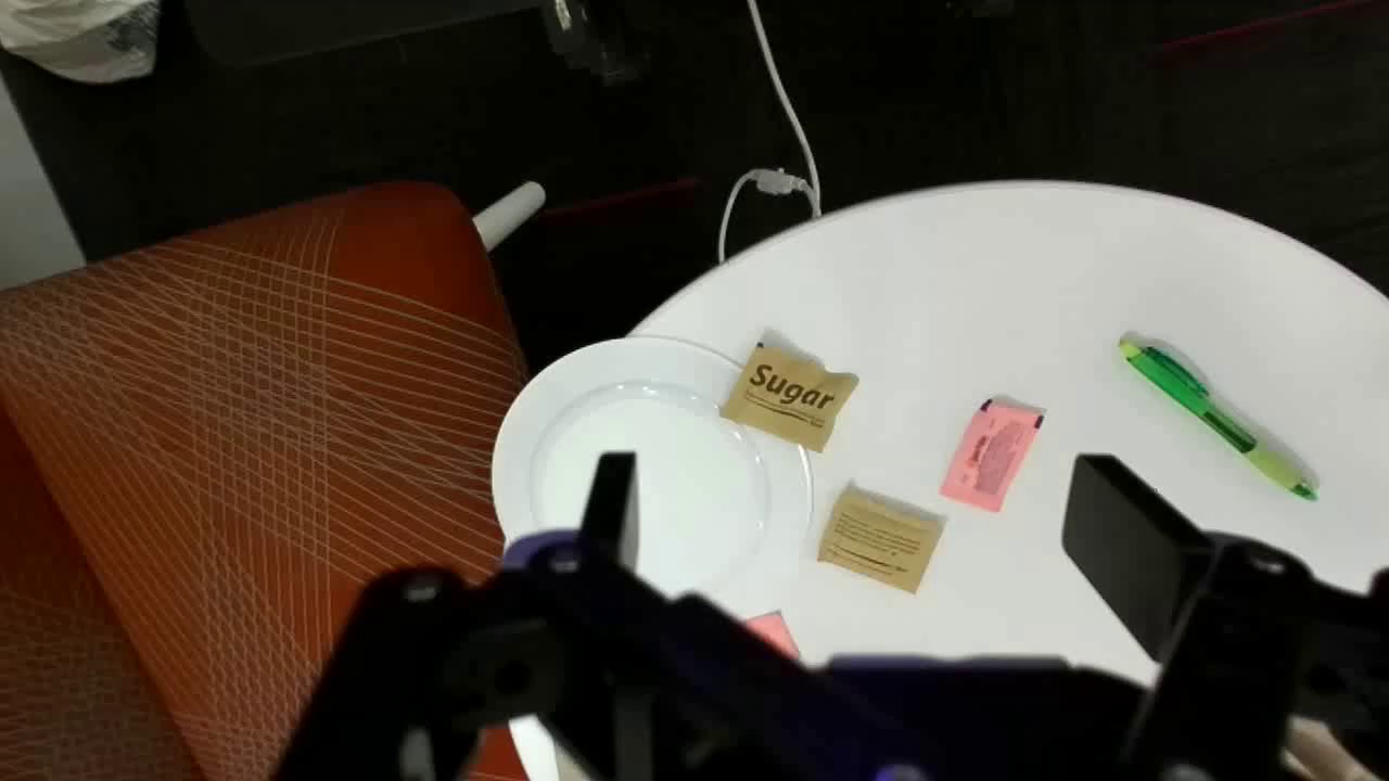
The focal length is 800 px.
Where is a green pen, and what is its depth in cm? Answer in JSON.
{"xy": [1155, 365], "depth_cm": 40.9}
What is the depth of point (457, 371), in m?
0.757
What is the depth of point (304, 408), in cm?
75.4
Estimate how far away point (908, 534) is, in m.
0.454
